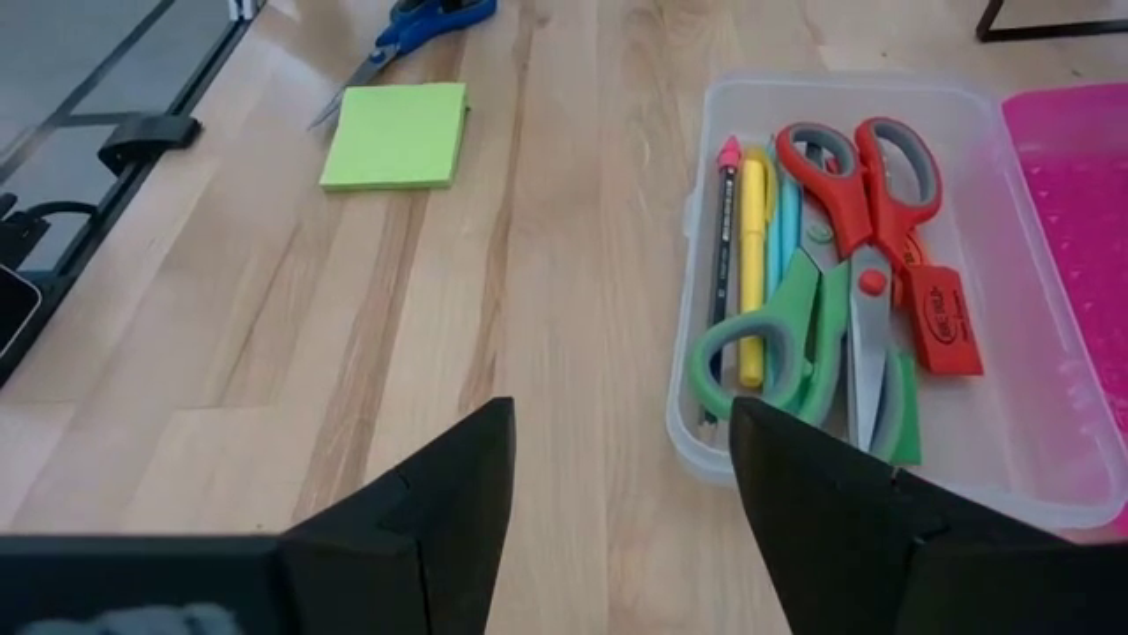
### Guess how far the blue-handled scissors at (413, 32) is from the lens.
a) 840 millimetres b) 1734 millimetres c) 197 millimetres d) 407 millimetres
d)

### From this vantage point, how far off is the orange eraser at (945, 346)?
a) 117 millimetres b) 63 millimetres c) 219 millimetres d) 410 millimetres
c)

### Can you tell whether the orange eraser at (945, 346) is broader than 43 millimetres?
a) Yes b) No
b)

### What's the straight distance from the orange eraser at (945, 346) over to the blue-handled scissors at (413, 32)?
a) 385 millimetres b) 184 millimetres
a)

